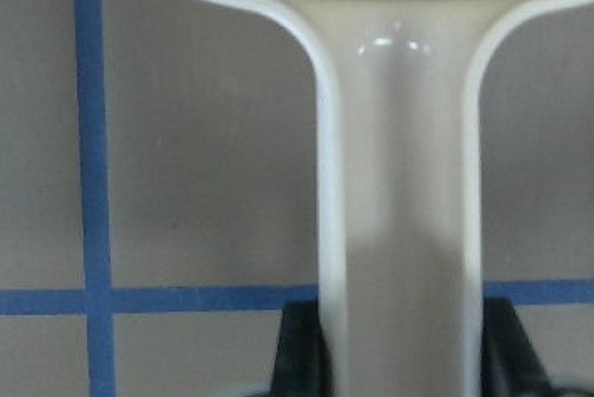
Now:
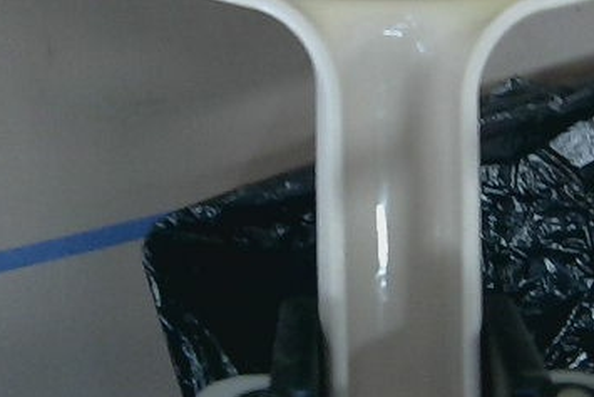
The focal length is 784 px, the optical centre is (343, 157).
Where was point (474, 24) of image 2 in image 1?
moved
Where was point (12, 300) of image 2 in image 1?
out of view
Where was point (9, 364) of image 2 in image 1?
out of view
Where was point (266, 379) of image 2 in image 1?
on the gripper
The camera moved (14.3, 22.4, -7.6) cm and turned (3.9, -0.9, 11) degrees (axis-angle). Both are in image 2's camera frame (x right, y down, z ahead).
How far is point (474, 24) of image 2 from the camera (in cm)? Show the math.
Same point in image 1: it moved, so can't triangulate
Depth by eye ≈ 15.4 cm
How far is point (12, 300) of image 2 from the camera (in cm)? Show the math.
Same point in image 1: out of view, so can't triangulate
Depth by eye ≈ 37.2 cm
